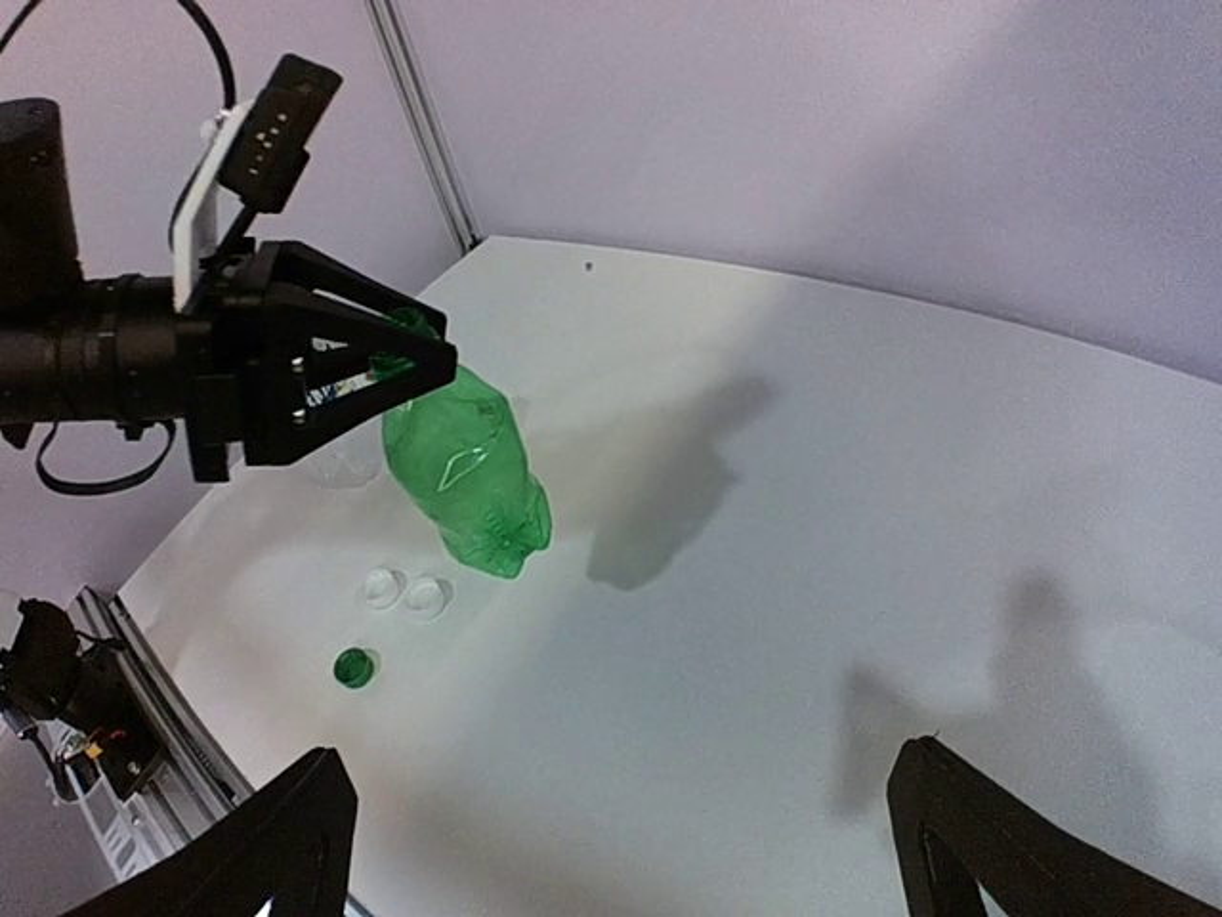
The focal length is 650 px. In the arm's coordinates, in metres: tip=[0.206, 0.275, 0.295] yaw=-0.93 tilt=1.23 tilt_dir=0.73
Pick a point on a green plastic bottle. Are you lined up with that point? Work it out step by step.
Green plastic bottle: at (455, 453)
Spot straight below the gripper: (743, 913)
Error right in the image ≈ -0.088 m
Error up in the image ≈ 0.169 m
Image right, in the arm's axes = (cos(yaw), sin(yaw)) = (cos(-0.93), sin(-0.93)) = (0.598, -0.802)
Image up, in the arm's axes = (-sin(yaw), cos(yaw)) = (0.802, 0.598)
Move = error right × image right + error up × image up = -0.088 × (0.598, -0.802) + 0.169 × (0.802, 0.598) = (0.083, 0.172) m
Target = tip + move = (0.206, 0.275) + (0.083, 0.172) = (0.289, 0.447) m
Length of the move = √(0.083² + 0.172²) = 0.191 m
Lined up (within 0.02 m)? 0.191 ≥ 0.02, so no
